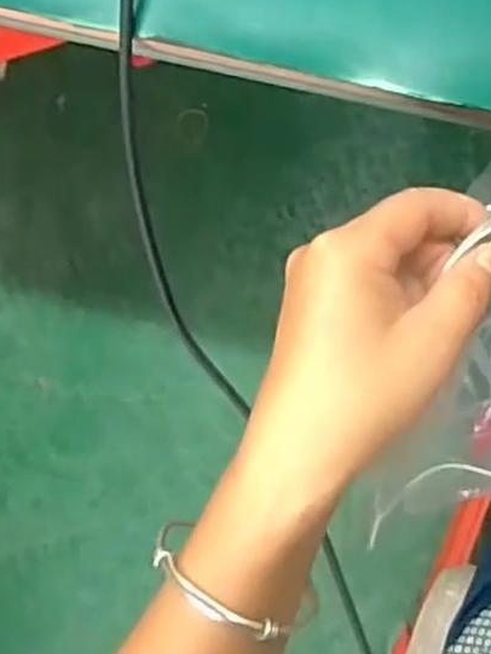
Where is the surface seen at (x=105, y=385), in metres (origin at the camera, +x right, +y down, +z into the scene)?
(-0.179, 0.074, 1.169)

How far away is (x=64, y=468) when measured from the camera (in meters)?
1.169

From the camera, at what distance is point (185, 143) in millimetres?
1141

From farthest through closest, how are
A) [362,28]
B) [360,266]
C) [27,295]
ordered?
[27,295]
[362,28]
[360,266]

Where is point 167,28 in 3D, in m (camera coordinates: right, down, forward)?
(-0.032, -0.131, 0.366)

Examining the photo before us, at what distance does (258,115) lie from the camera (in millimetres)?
1121

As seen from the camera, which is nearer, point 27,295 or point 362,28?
point 362,28

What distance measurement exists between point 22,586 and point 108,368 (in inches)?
12.08

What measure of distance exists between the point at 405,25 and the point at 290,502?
0.202 m

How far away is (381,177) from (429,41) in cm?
77.3

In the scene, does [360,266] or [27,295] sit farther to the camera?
[27,295]

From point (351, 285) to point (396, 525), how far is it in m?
0.808

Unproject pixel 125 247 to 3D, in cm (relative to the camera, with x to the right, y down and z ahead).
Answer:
(-15.5, -11.1, 115.7)

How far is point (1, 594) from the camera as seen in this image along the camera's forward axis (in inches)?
46.90

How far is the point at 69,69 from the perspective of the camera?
114.5cm

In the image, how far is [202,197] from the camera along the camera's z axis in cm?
115.4

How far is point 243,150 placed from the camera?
1136 mm

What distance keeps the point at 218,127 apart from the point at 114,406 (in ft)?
1.315

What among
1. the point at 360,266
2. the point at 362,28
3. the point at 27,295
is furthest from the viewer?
the point at 27,295

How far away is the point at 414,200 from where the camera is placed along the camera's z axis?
293mm

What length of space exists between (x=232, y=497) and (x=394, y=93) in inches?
6.96

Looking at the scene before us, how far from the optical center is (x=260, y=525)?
0.915 feet
